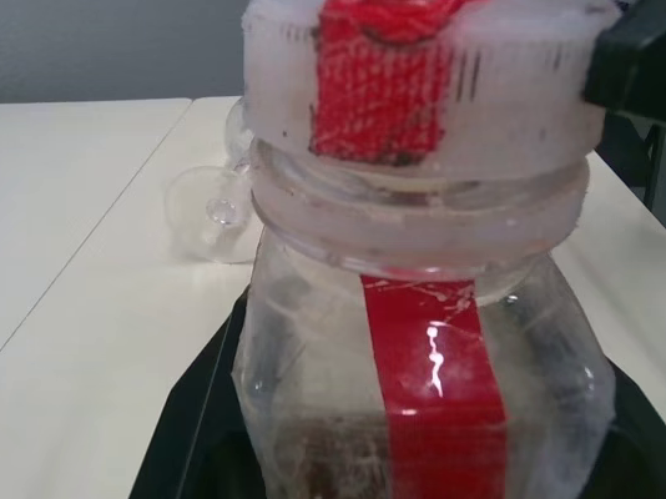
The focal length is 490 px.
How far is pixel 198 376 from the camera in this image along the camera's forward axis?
6.9cm

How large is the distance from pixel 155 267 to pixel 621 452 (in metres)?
0.314

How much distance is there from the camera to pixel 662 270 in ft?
1.026

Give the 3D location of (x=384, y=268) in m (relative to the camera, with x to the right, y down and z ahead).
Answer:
(0.006, 0.002, 0.060)

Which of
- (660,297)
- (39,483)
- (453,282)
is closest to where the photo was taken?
(453,282)

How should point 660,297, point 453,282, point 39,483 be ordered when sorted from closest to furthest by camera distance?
point 453,282 → point 39,483 → point 660,297

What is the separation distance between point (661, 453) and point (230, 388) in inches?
2.18

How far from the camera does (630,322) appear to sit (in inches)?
11.19

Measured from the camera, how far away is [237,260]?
33.5 cm

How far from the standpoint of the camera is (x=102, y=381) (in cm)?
25.7

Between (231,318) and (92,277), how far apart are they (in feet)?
0.949

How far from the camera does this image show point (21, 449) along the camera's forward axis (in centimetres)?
22.7

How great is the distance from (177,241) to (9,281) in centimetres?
11.0

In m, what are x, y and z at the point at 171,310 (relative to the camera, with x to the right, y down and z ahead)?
(-0.097, 0.037, 0.299)

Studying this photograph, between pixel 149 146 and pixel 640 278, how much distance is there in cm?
44.5

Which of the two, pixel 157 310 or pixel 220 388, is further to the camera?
pixel 157 310

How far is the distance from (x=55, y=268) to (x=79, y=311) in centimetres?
5.5

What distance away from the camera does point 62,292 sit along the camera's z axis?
1.034 feet

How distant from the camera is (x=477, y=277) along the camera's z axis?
0.201 feet

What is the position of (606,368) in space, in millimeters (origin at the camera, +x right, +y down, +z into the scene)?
(38, 16, 66)

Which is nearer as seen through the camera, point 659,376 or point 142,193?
point 659,376

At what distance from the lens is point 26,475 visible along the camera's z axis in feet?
0.713

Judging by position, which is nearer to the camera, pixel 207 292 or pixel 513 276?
pixel 513 276
